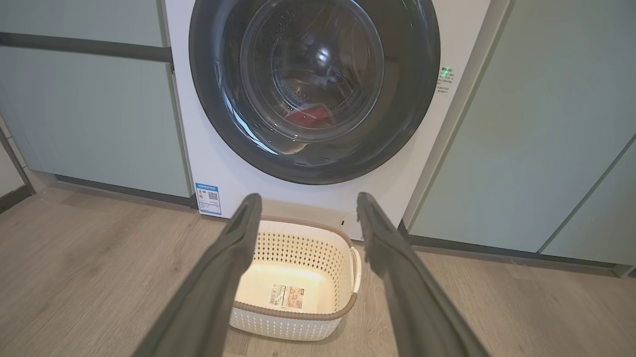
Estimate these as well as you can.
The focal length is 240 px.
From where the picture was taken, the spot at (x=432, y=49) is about 0.439m away.
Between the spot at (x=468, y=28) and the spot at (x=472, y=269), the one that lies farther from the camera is the spot at (x=472, y=269).
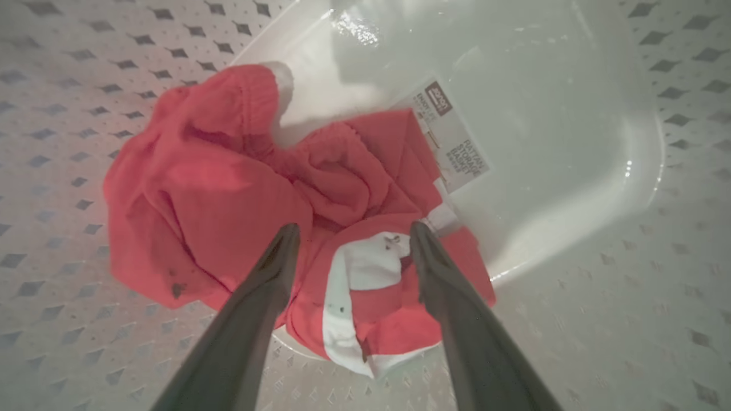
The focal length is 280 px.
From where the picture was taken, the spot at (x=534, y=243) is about 0.171m away.
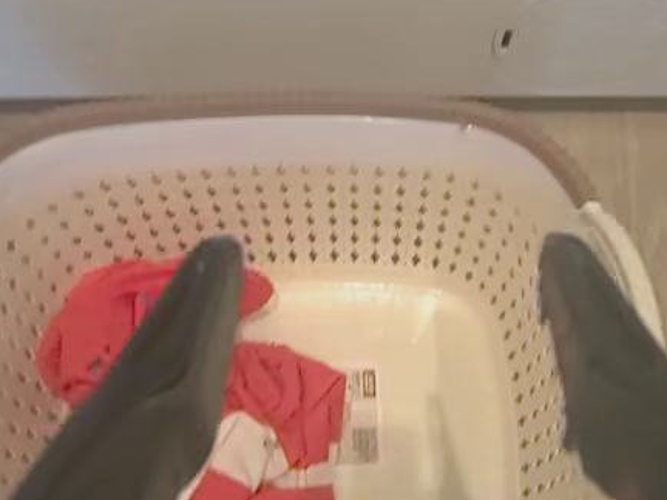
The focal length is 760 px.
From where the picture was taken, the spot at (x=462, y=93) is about 0.503m away.
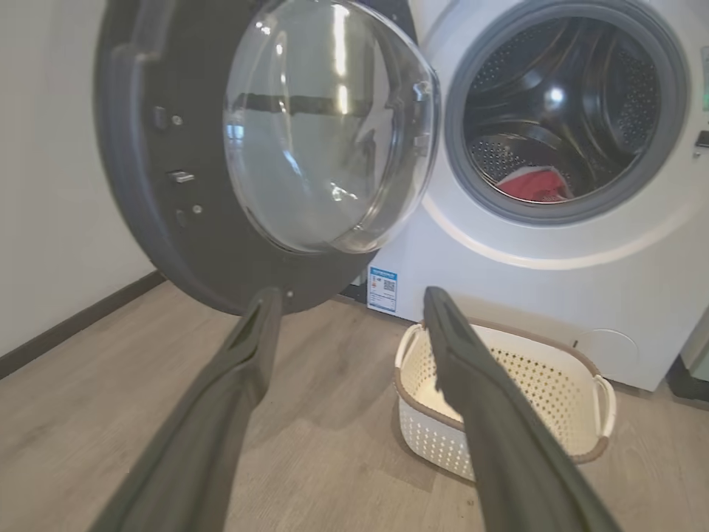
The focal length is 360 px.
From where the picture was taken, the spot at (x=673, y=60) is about 0.443m away.
